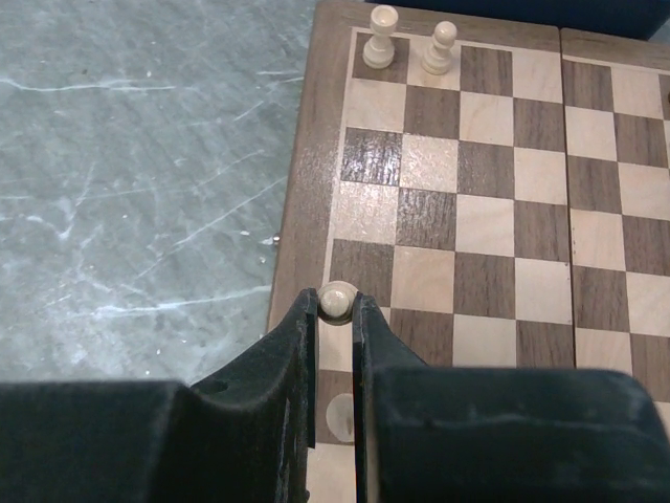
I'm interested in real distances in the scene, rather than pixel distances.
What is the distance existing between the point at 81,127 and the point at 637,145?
0.309m

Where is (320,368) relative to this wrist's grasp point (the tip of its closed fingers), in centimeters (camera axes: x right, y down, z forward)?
(-0.8, 3.4, 5.4)

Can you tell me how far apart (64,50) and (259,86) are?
11.7 cm

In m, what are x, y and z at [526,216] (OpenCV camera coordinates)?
(0.097, -0.018, 0.225)

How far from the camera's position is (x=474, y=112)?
0.241 m

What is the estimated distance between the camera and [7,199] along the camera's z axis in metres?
0.247

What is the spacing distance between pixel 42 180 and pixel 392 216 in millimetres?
189

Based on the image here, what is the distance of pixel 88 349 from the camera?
0.227 metres

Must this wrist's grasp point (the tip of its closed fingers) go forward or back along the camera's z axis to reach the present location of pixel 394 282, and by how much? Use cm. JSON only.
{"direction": "forward", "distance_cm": 6.5}

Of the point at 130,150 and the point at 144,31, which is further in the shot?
the point at 144,31

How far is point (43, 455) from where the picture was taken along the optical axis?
32 mm

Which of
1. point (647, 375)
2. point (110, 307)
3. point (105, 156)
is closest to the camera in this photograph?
point (647, 375)

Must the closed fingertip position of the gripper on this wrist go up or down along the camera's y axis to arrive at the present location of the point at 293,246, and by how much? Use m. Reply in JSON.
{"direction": "up", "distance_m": 0.020}

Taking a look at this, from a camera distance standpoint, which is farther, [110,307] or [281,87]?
[281,87]

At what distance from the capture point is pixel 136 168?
25.4 centimetres

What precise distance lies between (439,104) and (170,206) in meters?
0.155

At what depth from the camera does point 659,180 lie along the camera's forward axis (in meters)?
0.233

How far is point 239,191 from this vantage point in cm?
25.2

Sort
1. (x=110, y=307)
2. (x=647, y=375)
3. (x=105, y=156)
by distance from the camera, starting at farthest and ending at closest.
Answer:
1. (x=105, y=156)
2. (x=110, y=307)
3. (x=647, y=375)

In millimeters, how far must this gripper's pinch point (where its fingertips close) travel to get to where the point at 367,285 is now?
66

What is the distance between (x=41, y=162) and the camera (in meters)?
0.254

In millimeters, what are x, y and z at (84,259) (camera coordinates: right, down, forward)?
(-129, 4, 239)

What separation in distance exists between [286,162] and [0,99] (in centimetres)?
16.6

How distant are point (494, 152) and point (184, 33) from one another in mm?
198

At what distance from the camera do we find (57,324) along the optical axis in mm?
230

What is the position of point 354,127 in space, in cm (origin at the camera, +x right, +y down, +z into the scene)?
(1.0, -6.5, 23.7)

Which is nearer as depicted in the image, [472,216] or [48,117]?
[472,216]
